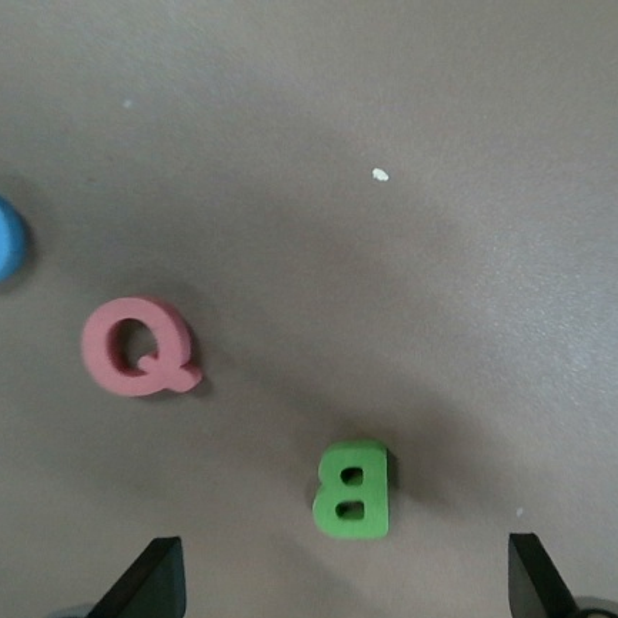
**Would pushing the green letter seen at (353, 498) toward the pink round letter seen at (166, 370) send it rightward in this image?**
no

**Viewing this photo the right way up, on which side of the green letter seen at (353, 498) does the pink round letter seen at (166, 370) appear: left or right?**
left

